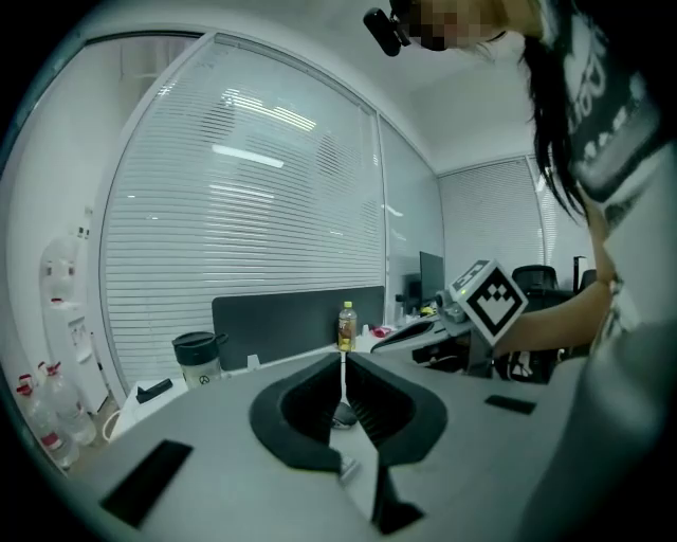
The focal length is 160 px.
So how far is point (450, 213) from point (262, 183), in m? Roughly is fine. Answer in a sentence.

The 3D distance between point (450, 213) and point (262, 183) comes to 2.09 m.

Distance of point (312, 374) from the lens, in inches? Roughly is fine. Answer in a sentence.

From the viewpoint of this photo, point (312, 374) is 3 in away.

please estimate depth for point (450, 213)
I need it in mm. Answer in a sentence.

Point (450, 213) lies at roughly 1699 mm from the camera.

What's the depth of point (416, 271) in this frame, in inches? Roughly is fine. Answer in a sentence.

The estimated depth of point (416, 271) from the camera is 50 in.

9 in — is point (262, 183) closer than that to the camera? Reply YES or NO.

NO.

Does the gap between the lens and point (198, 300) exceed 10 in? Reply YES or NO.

YES.

